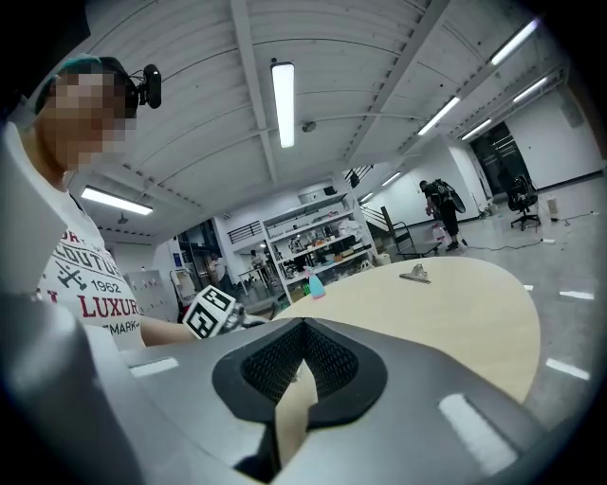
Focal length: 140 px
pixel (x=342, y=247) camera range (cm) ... 294
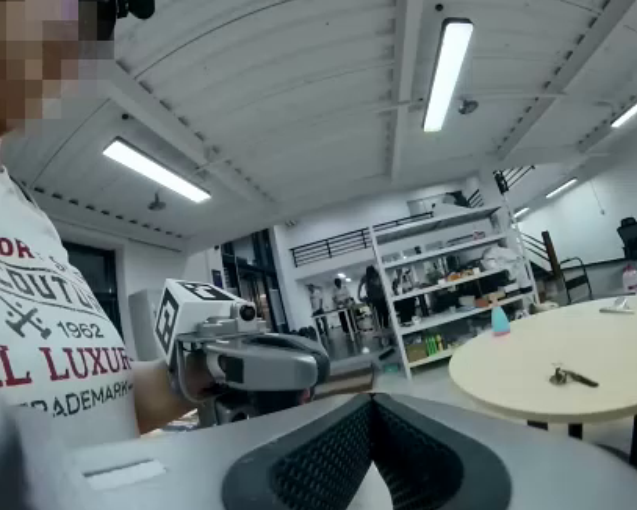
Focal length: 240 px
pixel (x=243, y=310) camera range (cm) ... 26
